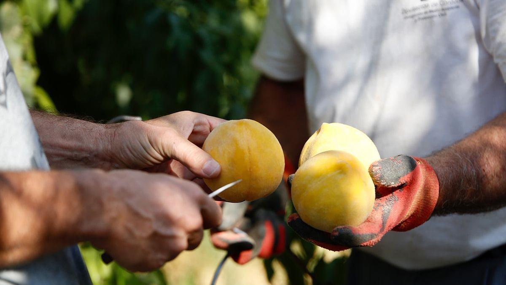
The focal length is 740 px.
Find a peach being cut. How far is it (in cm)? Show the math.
Pixel: (245, 159)
Endpoints: (228, 120), (261, 196)
Size in the image = √((261 − 228)² + (196 − 120)²) = 83 px
Physical size ≈ 8.6 cm
Depth = focal length × physical size / size in the image = 740 × 8.6 / 83 = 76.7 cm
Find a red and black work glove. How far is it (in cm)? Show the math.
Pixel: (389, 207)
Endpoints: (314, 243), (434, 175)
Size in the image = √((434 − 314)² + (243 − 175)²) = 138 px
Physical size ≈ 13.7 cm
Depth = focal length × physical size / size in the image = 740 × 13.7 / 138 = 73.5 cm
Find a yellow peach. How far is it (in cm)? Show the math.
Pixel: (333, 191)
Endpoints: (291, 190), (373, 191)
Size in the image = √((373 − 291)² + (191 − 190)²) = 82 px
Physical size ≈ 7.9 cm
Depth = focal length × physical size / size in the image = 740 × 7.9 / 82 = 71.3 cm
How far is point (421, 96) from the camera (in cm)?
90.5
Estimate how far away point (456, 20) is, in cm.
86.6
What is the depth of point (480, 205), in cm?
80.5
